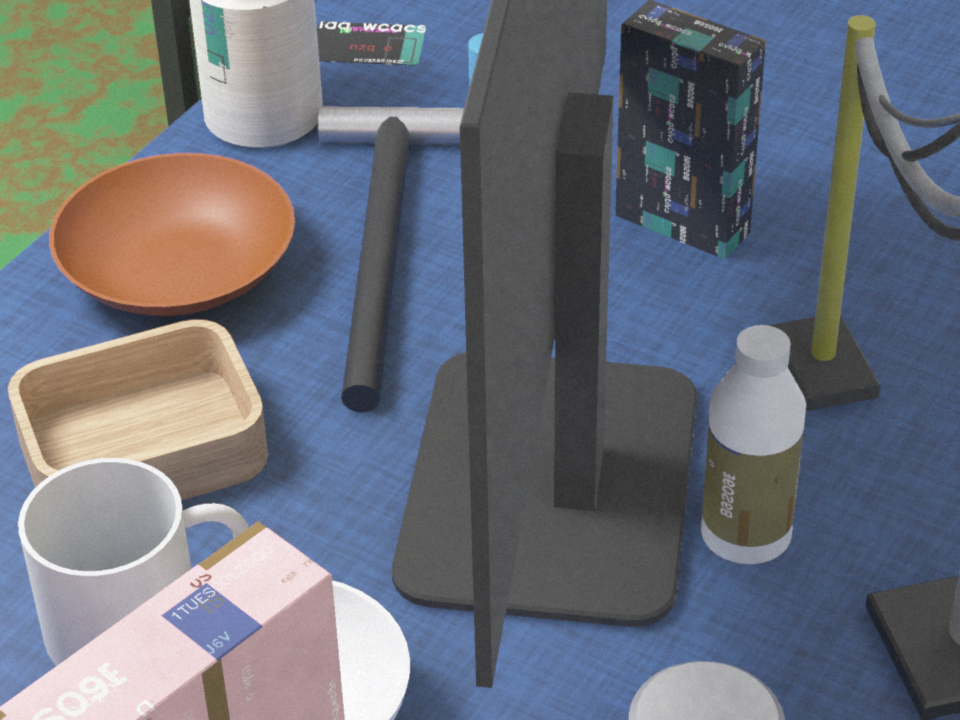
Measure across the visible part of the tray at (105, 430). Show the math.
True size ≈ 14.8 cm
Edges: (23, 453), (256, 390)
Size in pixels = √((256 − 23)² + (453 − 390)²) = 241 px
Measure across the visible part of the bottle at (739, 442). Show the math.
True size ≈ 5.4 cm
Edges: (707, 440), (800, 448)
Size in pixels = √((800 − 707)² + (448 − 440)²) = 93 px
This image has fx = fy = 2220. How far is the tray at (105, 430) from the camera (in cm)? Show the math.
Depth = focal length × true size / size in pixels = 2220 × 14.8 / 241 = 136.3 cm
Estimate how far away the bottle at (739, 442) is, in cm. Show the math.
Depth = focal length × true size / size in pixels = 2220 × 5.4 / 93 = 128.9 cm
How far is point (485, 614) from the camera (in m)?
1.054
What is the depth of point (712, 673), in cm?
122.6
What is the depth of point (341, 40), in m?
1.750
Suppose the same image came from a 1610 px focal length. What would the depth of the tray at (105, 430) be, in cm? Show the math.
Depth = focal length × true size / size in pixels = 1610 × 14.8 / 241 = 98.9 cm
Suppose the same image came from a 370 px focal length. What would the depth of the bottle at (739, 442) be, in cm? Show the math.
Depth = focal length × true size / size in pixels = 370 × 5.4 / 93 = 21.5 cm
